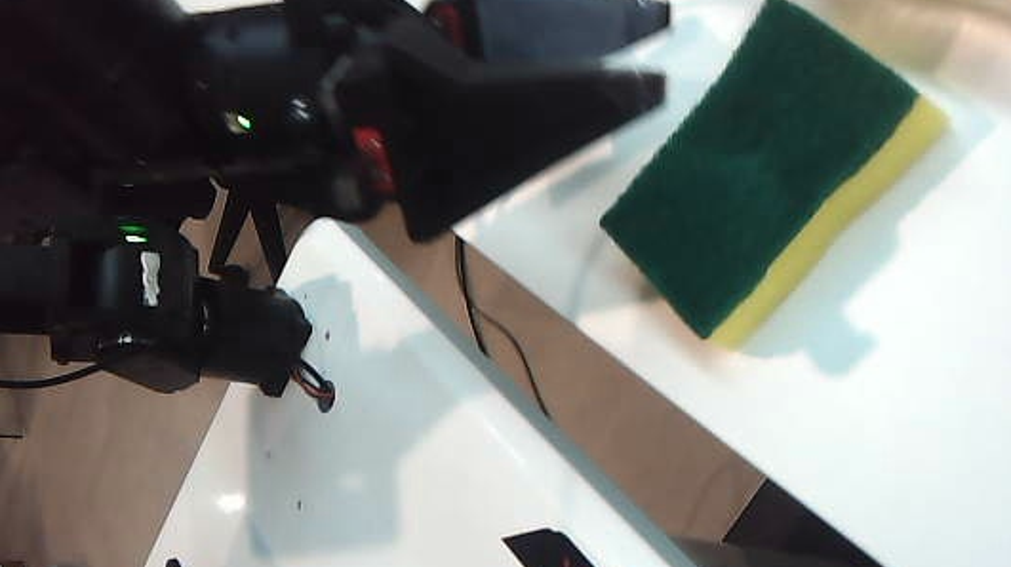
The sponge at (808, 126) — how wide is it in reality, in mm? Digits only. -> 67
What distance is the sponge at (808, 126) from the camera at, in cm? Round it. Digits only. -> 29
